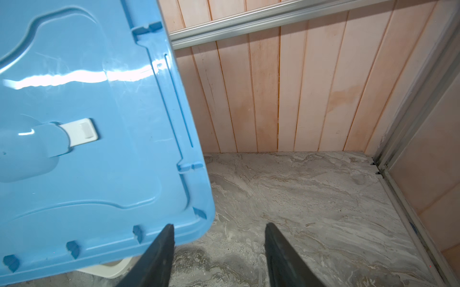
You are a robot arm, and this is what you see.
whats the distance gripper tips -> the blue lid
14.6 cm
